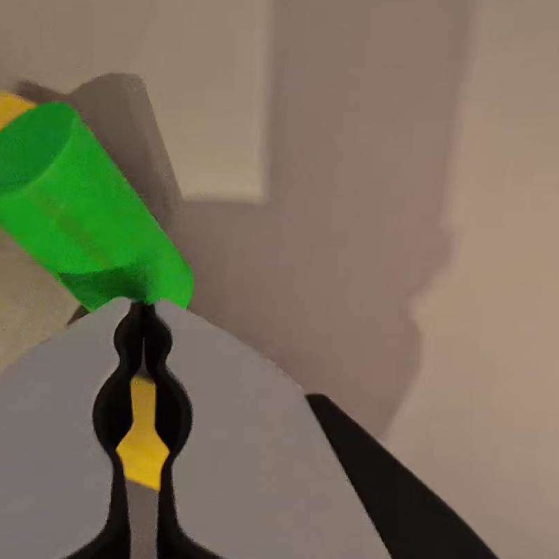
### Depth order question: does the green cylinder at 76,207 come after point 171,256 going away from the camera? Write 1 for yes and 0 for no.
0

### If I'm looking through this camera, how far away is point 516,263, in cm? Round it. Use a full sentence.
The depth of point 516,263 is 18cm.

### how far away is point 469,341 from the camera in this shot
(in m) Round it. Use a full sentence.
The camera sees point 469,341 at a depth of 0.18m.

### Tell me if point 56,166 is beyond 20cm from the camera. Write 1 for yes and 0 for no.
0

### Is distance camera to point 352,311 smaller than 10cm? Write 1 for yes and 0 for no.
0

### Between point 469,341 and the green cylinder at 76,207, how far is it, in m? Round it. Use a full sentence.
The distance from the green cylinder at 76,207 to point 469,341 is 0.12m.

